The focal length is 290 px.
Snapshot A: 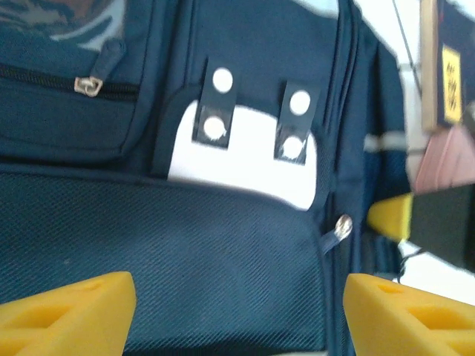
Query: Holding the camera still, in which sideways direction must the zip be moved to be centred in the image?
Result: right
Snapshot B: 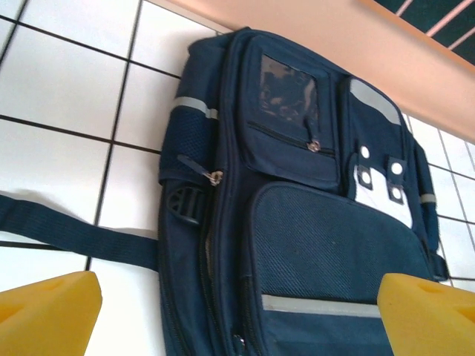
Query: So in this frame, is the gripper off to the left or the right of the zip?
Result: left
